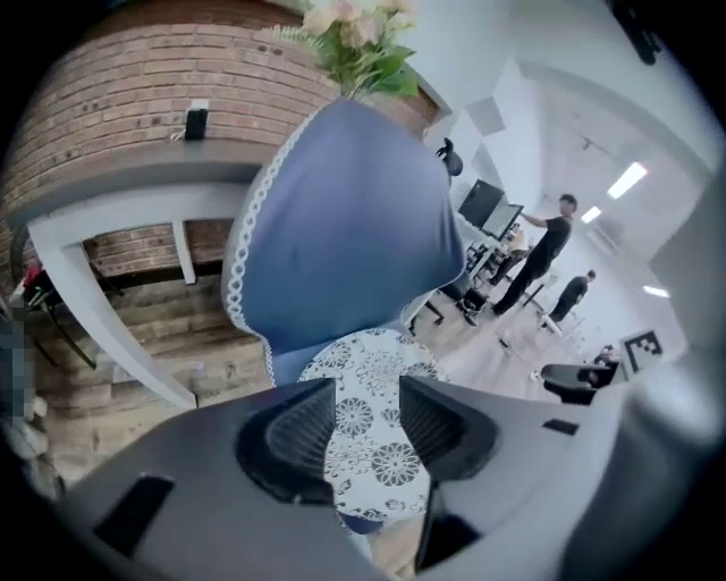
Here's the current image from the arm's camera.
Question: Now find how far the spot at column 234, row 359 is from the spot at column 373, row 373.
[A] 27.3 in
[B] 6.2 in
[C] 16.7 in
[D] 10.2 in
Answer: [A] 27.3 in

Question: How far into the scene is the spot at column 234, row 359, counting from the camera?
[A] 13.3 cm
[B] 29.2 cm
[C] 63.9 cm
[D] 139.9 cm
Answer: [C] 63.9 cm

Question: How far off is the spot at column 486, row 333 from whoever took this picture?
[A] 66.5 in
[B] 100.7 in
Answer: [A] 66.5 in

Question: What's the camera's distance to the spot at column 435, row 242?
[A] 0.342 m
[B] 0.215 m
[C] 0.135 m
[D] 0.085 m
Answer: [A] 0.342 m

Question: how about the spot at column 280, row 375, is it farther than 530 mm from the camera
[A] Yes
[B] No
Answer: [B] No

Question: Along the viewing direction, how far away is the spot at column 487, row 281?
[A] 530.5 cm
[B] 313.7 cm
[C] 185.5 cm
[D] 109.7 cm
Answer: [B] 313.7 cm

